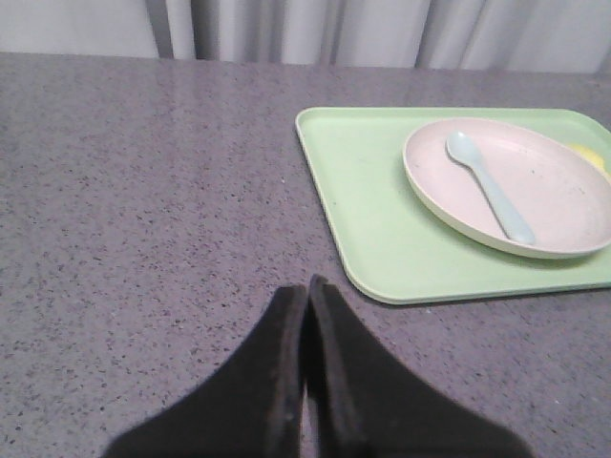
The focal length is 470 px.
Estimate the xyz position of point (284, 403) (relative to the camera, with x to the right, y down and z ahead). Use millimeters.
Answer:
(-3, 29, 69)

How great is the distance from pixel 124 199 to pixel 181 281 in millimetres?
103

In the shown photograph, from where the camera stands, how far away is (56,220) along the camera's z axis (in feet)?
1.194

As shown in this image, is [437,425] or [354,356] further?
[354,356]

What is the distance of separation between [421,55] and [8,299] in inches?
23.13

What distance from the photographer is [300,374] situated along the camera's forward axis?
0.093 metres

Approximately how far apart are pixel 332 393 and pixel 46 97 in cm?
52.4

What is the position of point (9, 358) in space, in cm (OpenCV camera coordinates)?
(-17.3, 8.8, 27.5)

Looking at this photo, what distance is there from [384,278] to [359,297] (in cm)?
2.8

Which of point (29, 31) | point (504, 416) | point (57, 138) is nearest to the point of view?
point (504, 416)

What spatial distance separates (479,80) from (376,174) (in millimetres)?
304

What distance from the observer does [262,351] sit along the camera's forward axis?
85mm

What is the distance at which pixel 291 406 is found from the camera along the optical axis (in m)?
0.073

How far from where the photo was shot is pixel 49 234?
0.352 metres

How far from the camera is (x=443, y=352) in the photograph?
31.4cm

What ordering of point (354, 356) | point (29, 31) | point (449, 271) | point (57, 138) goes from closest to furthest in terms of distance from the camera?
point (354, 356) → point (449, 271) → point (57, 138) → point (29, 31)

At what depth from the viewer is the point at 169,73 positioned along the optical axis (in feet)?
1.868

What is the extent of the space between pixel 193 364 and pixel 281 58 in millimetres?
464

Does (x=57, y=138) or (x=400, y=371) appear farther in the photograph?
(x=57, y=138)

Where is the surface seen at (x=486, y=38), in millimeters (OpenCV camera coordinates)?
(254, -239, 666)

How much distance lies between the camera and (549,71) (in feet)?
2.399

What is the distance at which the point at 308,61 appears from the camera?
643mm

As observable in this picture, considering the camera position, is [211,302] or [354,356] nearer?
[354,356]
